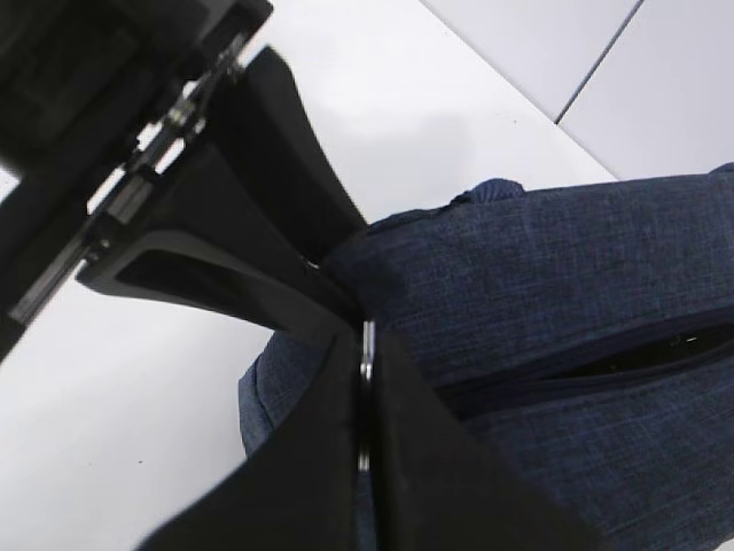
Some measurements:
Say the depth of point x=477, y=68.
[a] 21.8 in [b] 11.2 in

a

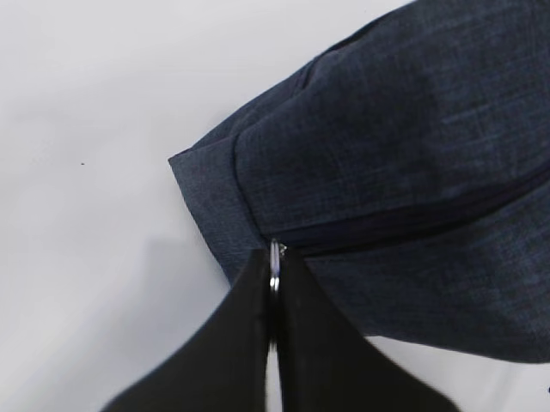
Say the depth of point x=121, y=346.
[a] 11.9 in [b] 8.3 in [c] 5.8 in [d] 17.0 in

b

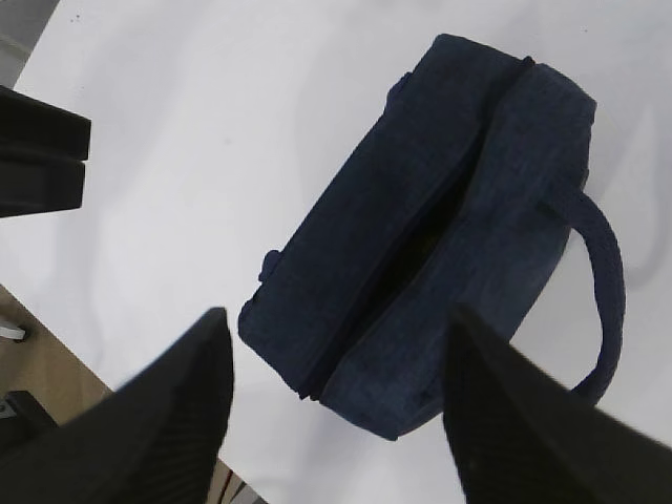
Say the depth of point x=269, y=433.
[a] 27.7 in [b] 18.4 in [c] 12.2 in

b

